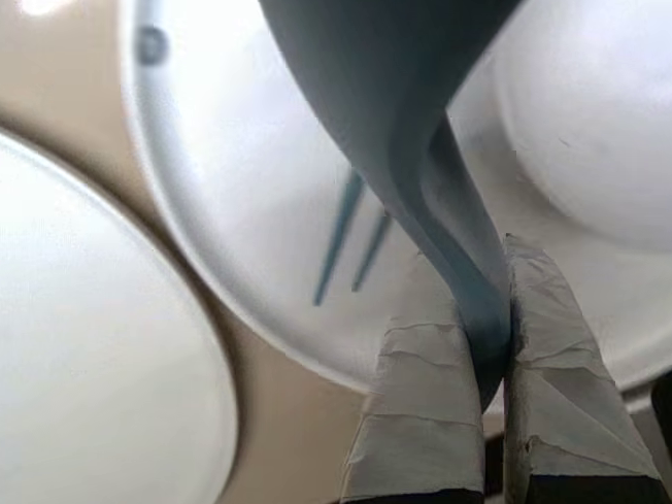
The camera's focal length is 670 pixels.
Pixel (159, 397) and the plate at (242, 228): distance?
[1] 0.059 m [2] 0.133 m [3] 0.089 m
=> [3]
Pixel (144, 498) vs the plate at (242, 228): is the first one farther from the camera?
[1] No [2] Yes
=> [2]
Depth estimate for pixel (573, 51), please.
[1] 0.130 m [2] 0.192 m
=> [2]
